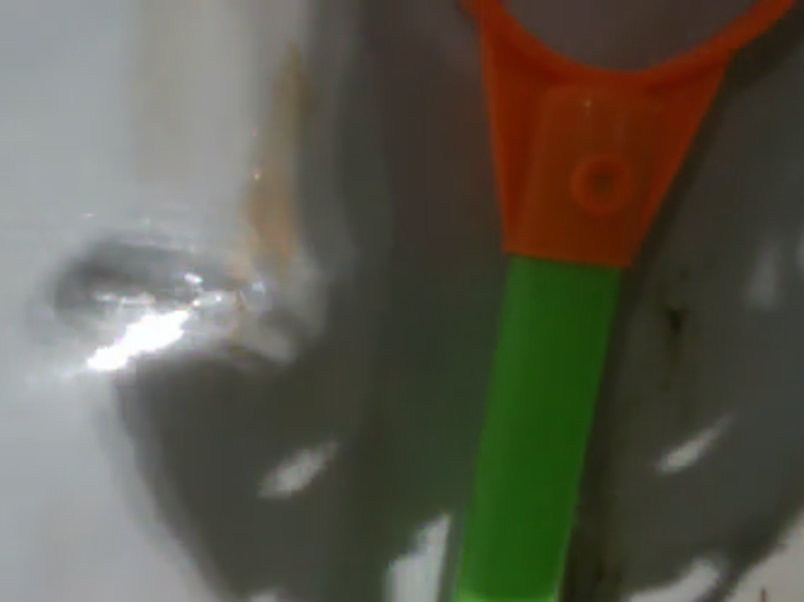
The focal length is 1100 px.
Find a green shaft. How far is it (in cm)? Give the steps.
Position in the image: (559, 294)
Opposite edges: (469, 508), (570, 526)
Size in pixels = √((570 − 469)² + (526 − 508)²) = 103 px
Physical size ≈ 1.7 cm
Distance = focal length × physical size / size in pixels = 1100 × 1.7 / 103 = 18.2 cm
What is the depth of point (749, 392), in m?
0.209
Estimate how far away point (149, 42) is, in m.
0.182
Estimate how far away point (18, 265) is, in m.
0.193
